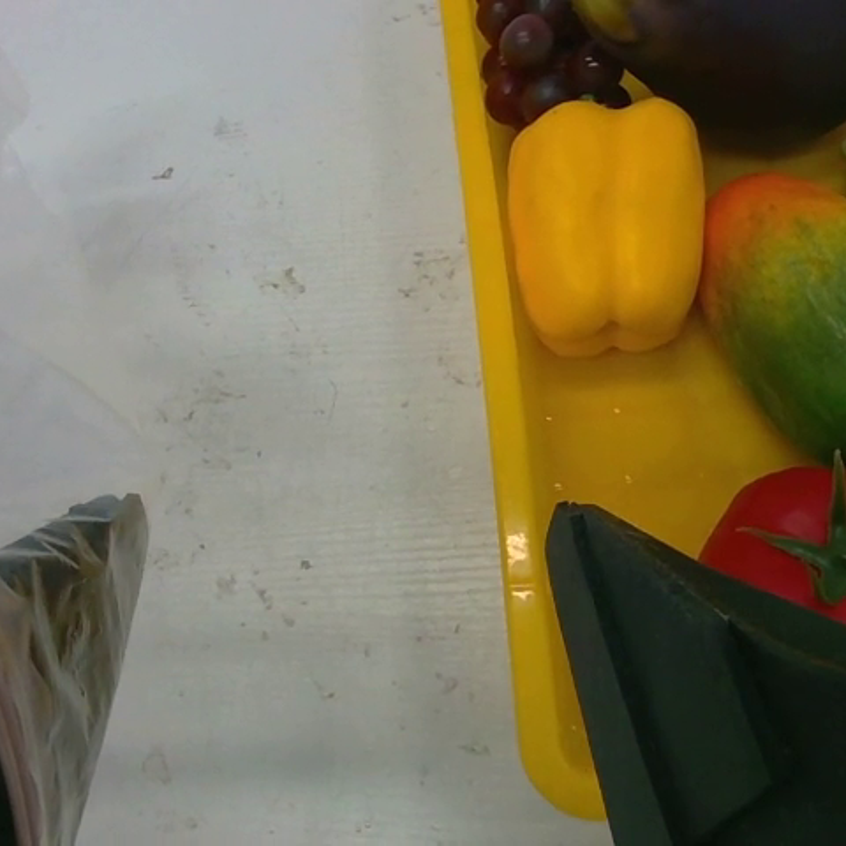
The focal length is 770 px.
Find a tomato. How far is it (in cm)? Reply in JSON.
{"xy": [815, 536], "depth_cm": 20.9}
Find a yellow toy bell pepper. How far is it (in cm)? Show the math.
Position in the image: (607, 166)
Opposite edges: (602, 107), (612, 348)
Apparent span = √((612 − 602)² + (348 − 107)²) = 241 px
Physical span ≈ 8.1 cm
Distance = focal length × physical span ÷ apparent span = 770 × 8.1 ÷ 241 = 25.9 cm
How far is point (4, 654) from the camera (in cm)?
9.2
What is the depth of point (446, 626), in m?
0.284
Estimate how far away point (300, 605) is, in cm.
29.9
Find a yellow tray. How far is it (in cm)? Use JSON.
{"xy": [628, 432], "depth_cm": 28.8}
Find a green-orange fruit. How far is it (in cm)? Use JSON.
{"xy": [841, 353], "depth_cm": 22.7}
